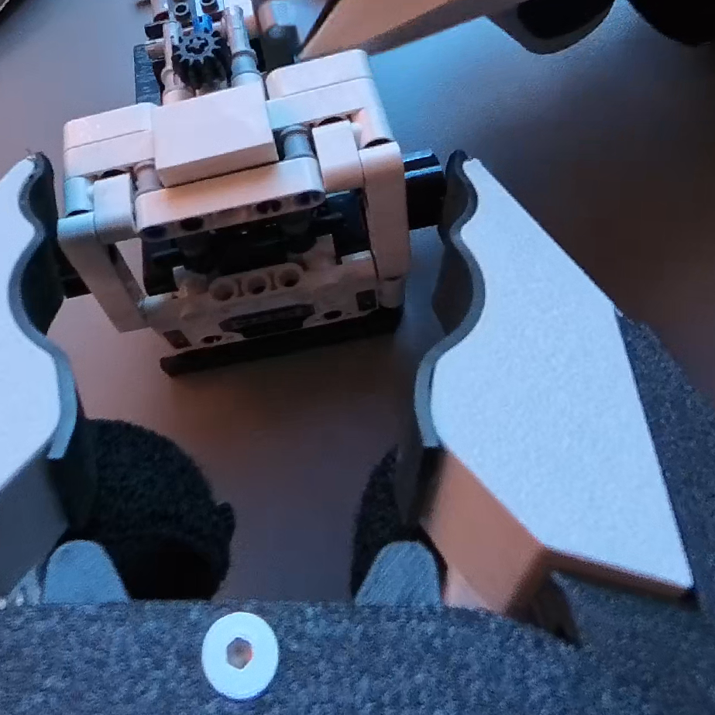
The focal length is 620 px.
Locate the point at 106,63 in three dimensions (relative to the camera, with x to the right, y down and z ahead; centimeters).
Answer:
(-9.7, -11.2, 20.8)

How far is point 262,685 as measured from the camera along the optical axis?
5.8 centimetres

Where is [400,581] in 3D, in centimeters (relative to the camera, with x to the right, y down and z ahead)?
(0.3, 2.0, 6.6)

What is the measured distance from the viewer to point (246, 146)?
0.11 metres

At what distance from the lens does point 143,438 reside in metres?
0.15

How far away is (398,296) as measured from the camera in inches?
6.30

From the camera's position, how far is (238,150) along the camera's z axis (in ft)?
0.37

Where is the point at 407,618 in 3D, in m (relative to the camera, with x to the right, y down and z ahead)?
(0.003, 0.020, 0.059)

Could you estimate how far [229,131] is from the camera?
0.11 meters

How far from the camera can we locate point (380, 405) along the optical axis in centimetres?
17.0

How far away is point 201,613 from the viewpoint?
0.06m

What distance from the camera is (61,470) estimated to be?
0.227ft
